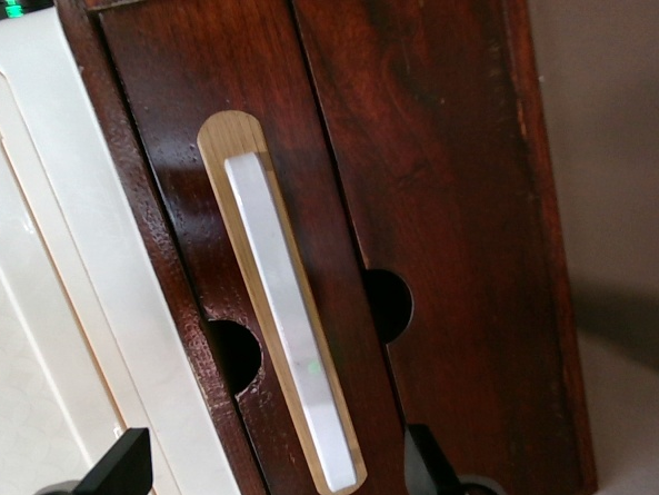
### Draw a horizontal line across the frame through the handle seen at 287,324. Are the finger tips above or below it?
below

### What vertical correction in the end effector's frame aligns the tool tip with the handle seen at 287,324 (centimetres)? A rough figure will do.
up by 3 centimetres

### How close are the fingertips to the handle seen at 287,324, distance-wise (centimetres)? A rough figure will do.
4 centimetres

